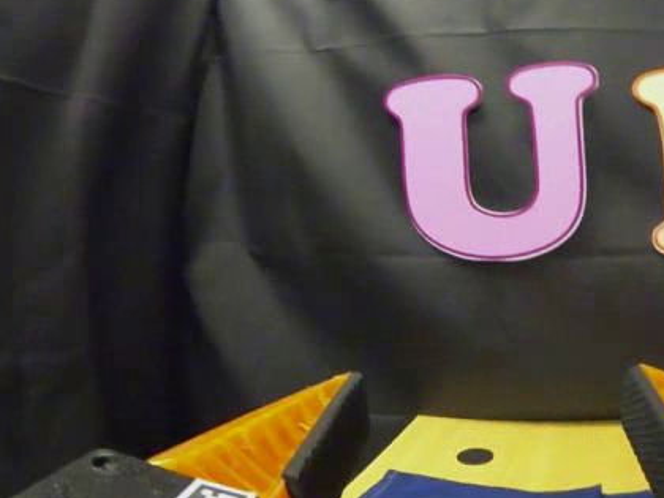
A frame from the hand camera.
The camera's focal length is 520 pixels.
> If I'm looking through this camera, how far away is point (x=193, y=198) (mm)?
about 937 mm
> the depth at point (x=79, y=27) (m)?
about 0.657 m
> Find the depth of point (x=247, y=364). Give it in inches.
about 37.5 in
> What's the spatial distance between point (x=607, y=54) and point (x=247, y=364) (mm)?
about 865 mm
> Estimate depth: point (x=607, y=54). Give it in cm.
about 57.1 cm
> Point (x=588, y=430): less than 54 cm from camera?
nope
